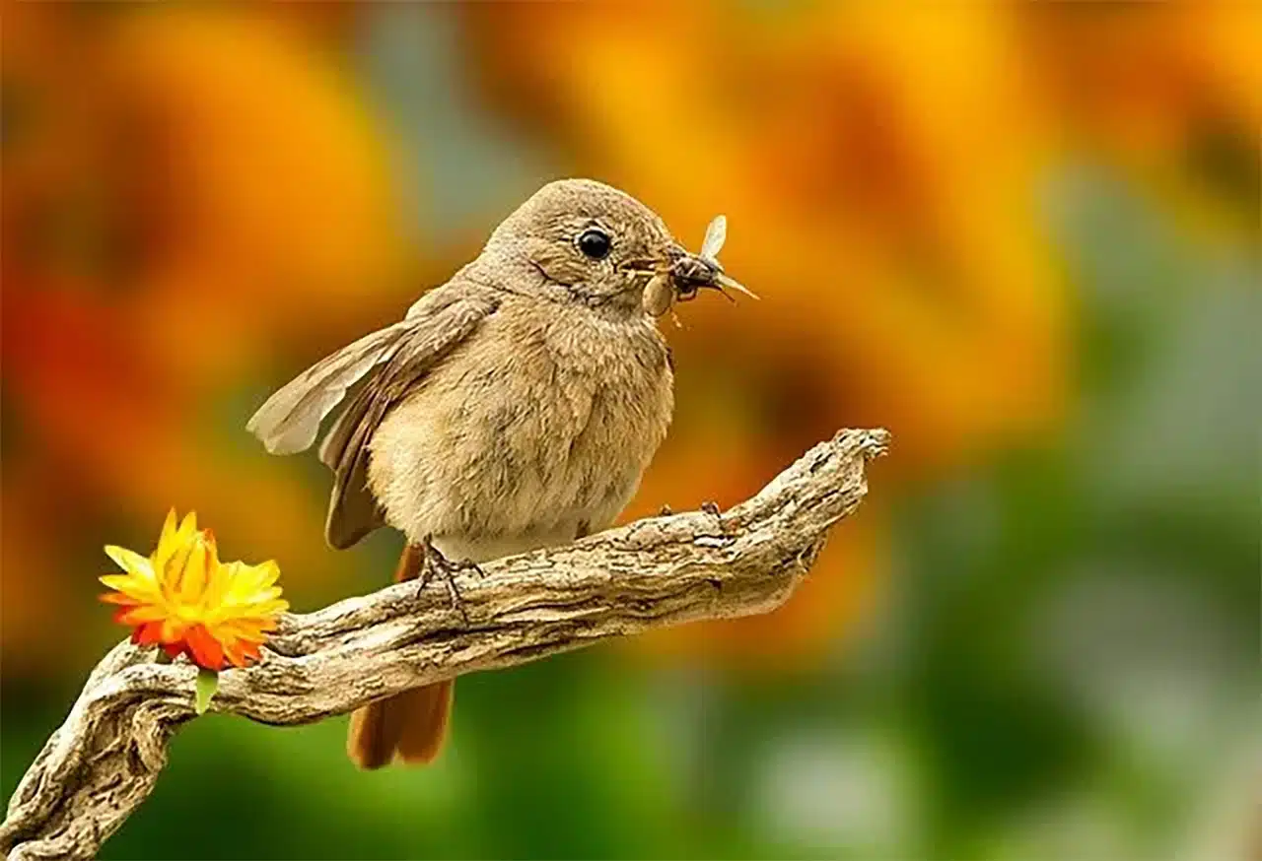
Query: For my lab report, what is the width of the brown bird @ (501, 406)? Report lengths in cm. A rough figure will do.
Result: About 6 cm.
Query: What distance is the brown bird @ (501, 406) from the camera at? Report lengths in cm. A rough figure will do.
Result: Roughly 57 cm.
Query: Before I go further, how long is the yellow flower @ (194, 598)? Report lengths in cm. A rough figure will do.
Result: About 3 cm.
